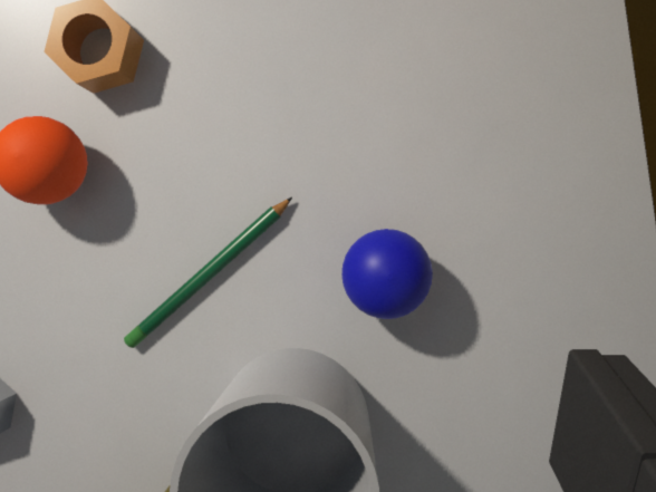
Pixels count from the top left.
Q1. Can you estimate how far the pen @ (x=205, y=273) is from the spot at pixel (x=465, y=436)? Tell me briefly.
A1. My estimate is 0.156 m.

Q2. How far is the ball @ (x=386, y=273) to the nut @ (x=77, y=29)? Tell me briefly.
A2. That's roughly 0.198 m.

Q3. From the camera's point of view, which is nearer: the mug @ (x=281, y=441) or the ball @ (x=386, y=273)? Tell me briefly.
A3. It looks like the ball is nearer.

